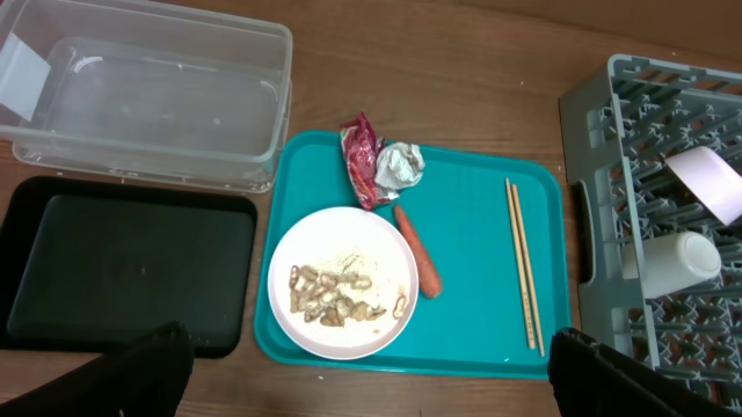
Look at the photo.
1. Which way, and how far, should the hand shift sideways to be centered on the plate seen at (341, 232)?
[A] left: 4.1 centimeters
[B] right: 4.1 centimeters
[A] left: 4.1 centimeters
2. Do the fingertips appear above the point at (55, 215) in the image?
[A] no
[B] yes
[A] no
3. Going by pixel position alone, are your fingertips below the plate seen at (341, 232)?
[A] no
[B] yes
[B] yes
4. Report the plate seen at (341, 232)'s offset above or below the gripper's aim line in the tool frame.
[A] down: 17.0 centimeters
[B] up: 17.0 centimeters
[A] down: 17.0 centimeters
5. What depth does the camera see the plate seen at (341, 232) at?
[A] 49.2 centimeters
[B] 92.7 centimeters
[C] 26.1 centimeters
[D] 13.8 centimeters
[A] 49.2 centimeters
